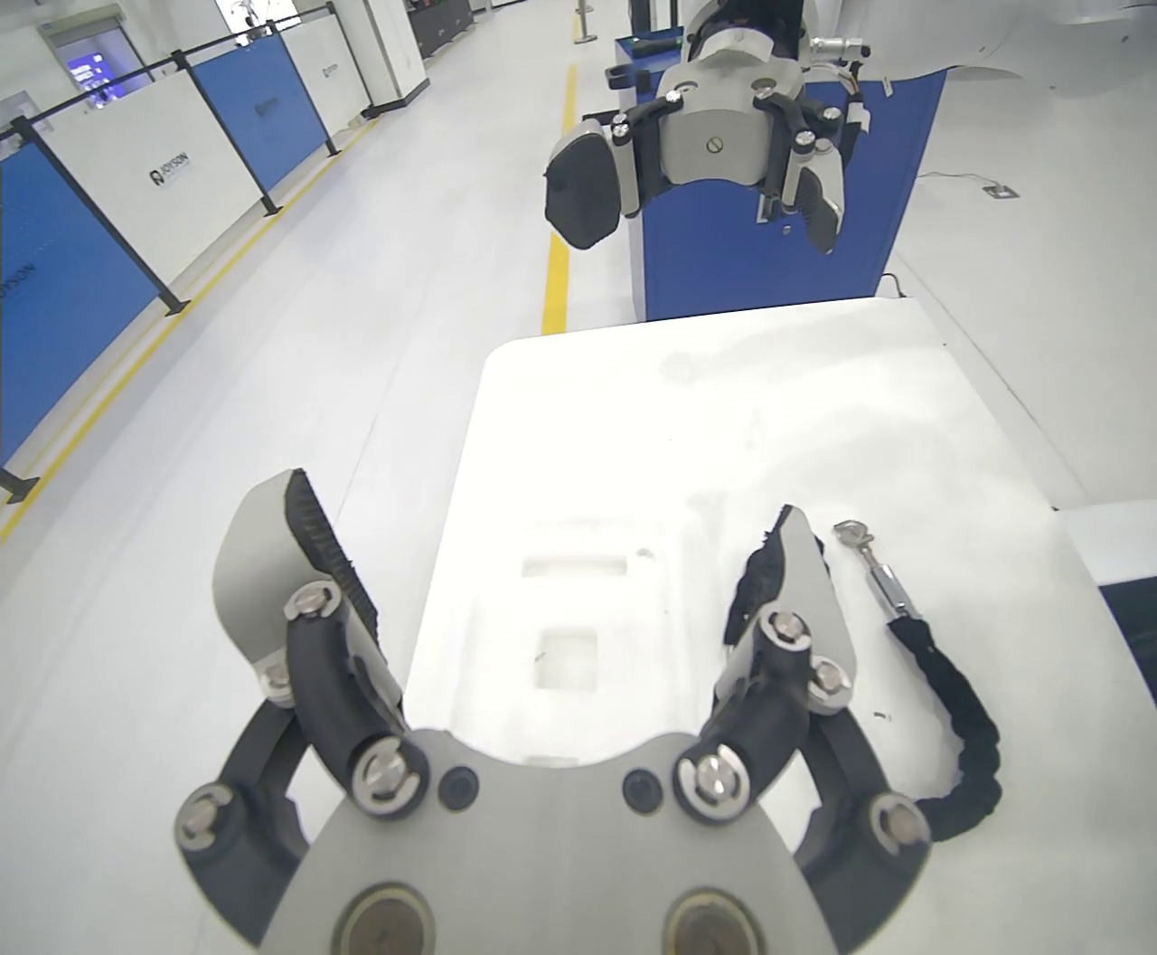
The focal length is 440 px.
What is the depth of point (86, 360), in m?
2.125
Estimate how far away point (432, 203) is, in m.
2.731
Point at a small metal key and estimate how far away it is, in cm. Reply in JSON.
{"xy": [853, 535], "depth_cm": 39.3}
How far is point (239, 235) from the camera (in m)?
3.093
